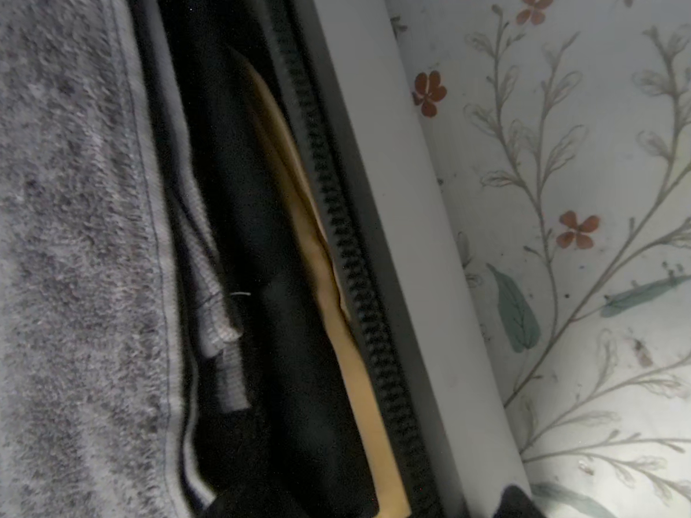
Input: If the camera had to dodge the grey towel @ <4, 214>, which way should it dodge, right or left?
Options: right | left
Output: right
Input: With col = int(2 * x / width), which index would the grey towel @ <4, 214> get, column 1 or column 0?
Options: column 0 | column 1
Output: column 0
